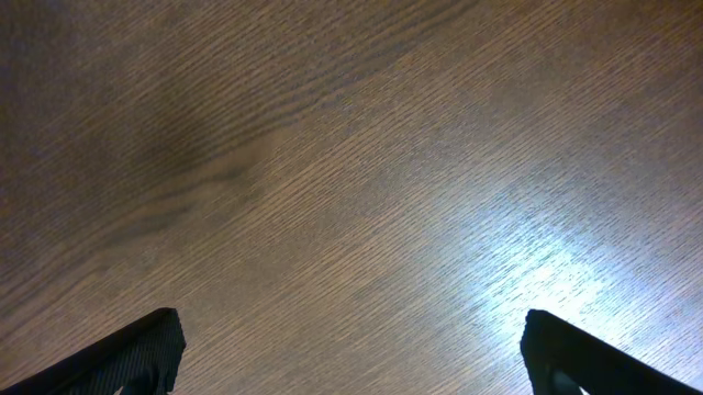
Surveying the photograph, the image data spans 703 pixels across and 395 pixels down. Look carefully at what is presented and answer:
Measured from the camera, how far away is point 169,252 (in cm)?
20.6

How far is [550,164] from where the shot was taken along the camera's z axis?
0.21 m

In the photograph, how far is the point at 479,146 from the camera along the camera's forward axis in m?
0.21

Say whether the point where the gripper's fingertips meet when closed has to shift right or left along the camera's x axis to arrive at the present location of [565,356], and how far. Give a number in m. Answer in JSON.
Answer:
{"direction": "right", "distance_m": 0.047}

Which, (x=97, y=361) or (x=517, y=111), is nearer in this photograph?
(x=97, y=361)

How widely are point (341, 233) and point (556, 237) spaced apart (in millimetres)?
133

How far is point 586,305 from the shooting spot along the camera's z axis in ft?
0.73

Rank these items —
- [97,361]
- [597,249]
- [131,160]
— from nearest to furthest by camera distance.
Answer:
[97,361] → [131,160] → [597,249]

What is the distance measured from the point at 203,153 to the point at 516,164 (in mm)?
184

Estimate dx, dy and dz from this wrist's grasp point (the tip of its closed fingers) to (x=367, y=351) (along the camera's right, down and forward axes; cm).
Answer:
(1.2, 6.0, 12.3)

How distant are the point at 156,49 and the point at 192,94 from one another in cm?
3.1

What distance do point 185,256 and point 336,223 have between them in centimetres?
9.0

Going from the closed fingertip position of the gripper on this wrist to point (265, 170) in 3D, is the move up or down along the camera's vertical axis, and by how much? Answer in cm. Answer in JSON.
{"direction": "up", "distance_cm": 5.0}

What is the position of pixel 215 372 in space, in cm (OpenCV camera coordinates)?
(-8.0, 10.6, 21.3)

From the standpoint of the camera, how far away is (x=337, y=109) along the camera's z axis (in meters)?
0.20

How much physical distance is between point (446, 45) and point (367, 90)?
53mm

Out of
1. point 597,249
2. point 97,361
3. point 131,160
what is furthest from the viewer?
point 597,249

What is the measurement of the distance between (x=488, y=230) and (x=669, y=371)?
6.15 inches

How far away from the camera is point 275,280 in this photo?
21.1 cm

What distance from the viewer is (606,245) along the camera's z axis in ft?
0.73

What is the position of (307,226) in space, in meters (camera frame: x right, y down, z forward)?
(-0.024, 0.018, 0.209)

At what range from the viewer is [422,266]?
0.706ft

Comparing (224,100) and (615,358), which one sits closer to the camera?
(615,358)

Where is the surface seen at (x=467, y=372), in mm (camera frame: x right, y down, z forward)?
(75, 111, 222)

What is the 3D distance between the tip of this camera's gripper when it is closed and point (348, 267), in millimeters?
118

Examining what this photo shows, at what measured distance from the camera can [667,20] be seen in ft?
0.70
